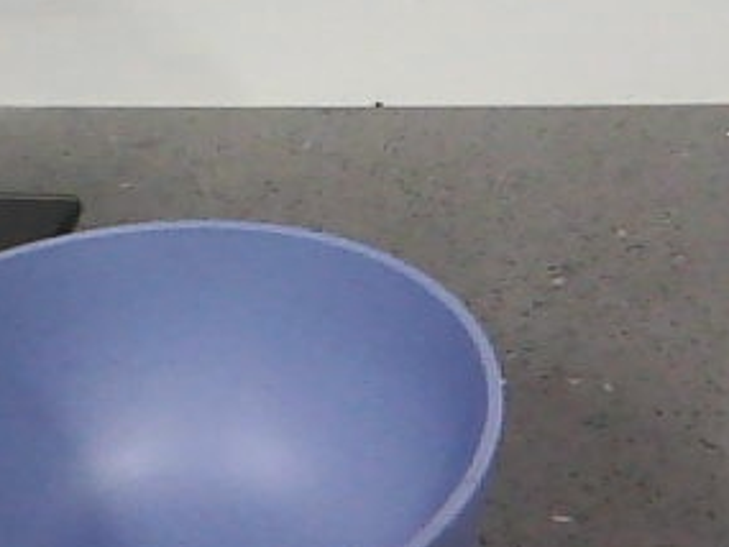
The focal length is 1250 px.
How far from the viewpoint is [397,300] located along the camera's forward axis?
285 mm

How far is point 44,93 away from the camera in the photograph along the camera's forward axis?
1.914 ft

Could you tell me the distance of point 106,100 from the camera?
0.584 metres

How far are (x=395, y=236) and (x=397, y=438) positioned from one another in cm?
17.2

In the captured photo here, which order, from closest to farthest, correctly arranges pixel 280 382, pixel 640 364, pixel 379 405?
pixel 379 405, pixel 280 382, pixel 640 364

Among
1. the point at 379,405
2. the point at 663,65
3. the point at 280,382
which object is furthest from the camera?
the point at 663,65

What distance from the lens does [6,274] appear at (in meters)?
0.304

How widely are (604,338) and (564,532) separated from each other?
89mm

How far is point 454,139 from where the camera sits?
0.513 meters

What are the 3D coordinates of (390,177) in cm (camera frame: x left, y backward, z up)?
(-1.0, -48.7, 3.7)

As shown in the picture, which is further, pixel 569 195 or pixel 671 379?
pixel 569 195

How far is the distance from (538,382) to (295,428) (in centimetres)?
8.7

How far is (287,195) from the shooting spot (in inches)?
18.86

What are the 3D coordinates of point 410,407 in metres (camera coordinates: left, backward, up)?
(-0.010, -0.281, -0.030)

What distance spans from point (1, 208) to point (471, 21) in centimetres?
21.6

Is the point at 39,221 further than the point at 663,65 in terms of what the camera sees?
No

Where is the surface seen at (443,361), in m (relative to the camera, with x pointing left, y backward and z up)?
(-0.017, -0.268, -0.019)

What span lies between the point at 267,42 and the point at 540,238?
18.3 centimetres

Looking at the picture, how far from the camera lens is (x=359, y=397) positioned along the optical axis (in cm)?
29.9

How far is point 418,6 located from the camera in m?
0.546

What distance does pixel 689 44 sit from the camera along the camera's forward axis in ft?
1.784

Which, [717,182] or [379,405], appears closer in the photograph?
[379,405]

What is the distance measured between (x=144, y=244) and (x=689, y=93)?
12.70 inches
